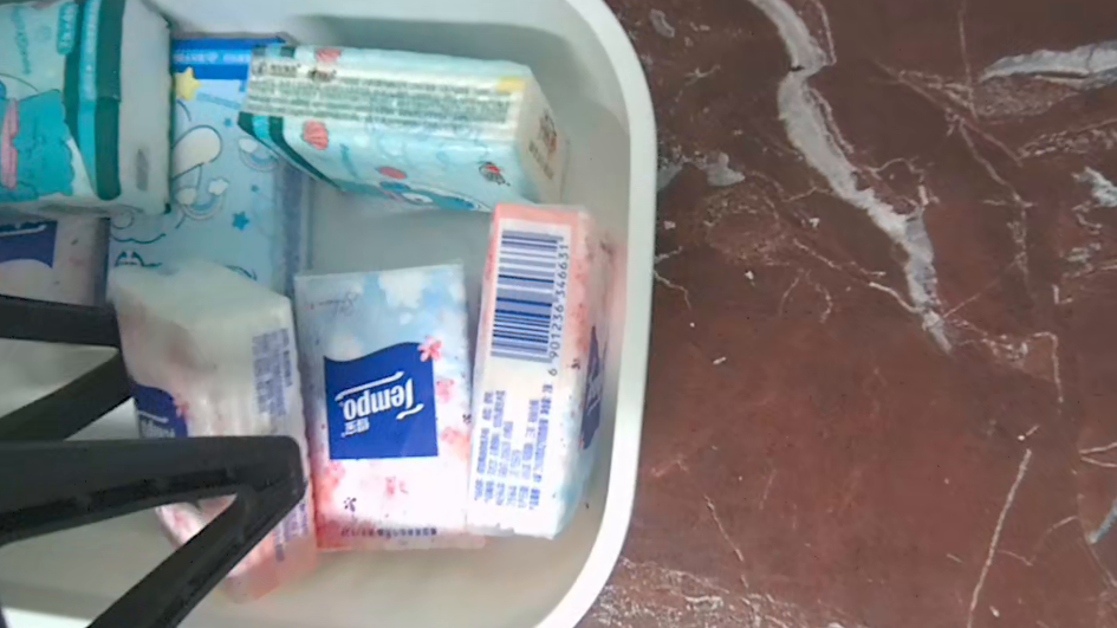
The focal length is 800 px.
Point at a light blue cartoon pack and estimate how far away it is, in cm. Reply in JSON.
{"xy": [19, 94], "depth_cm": 21.0}
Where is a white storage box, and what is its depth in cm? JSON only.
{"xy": [445, 615], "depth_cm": 19.9}
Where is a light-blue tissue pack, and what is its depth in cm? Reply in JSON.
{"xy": [232, 221], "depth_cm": 23.1}
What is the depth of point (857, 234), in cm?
23.5
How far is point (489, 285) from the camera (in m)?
0.194
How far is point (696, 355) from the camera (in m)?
0.241
